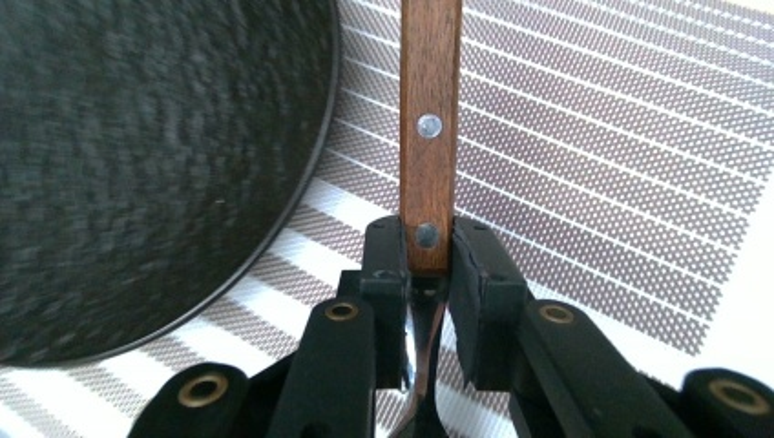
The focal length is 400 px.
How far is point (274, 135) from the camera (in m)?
0.145
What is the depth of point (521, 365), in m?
0.070
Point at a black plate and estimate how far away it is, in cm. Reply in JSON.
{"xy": [168, 95], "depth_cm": 16.2}
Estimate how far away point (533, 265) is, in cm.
14.0
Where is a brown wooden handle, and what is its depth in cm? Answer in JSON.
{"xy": [431, 24], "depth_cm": 8.1}
